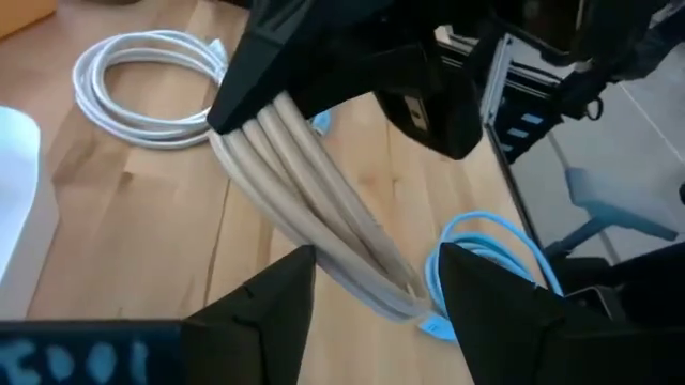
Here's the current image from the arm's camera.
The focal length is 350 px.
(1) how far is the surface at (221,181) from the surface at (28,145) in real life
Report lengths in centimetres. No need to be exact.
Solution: Straight line: 14 cm.
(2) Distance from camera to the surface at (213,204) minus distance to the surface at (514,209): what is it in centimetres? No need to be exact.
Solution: Something like -14 cm.
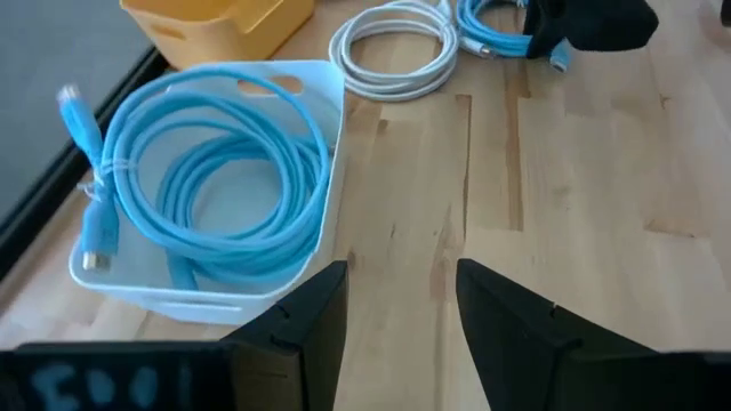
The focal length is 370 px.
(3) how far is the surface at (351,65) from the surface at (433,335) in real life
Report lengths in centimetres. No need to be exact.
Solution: Straight line: 29 cm.
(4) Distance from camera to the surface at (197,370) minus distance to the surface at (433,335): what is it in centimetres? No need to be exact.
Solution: Something like -21 cm.
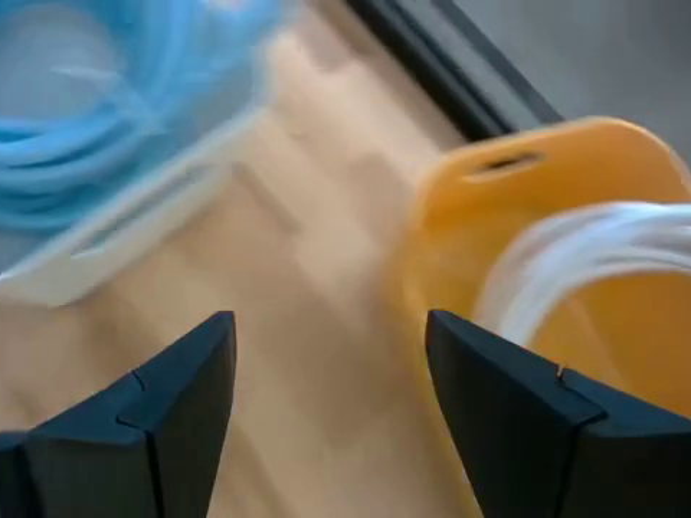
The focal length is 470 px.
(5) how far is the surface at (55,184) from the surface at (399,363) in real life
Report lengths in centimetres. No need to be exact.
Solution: Straight line: 18 cm.
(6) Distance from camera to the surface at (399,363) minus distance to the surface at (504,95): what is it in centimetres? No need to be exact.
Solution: Something like -6 cm.
